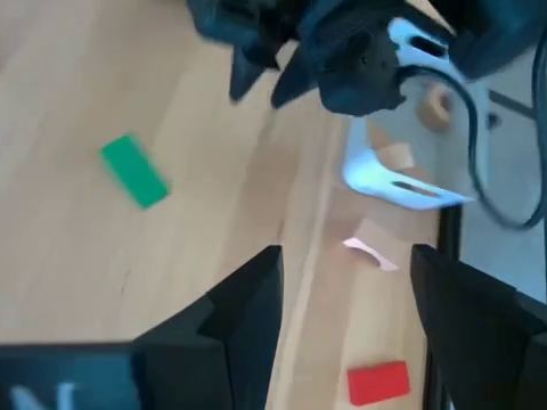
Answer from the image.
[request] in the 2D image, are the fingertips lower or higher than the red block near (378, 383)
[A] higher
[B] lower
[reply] A
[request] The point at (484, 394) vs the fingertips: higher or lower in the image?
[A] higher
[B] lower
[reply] B
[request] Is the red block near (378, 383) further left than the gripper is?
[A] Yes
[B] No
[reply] B
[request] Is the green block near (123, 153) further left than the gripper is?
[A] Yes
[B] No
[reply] A
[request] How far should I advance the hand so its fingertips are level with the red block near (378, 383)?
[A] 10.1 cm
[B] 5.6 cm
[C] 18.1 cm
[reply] C
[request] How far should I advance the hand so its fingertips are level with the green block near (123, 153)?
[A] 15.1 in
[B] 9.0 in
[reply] B
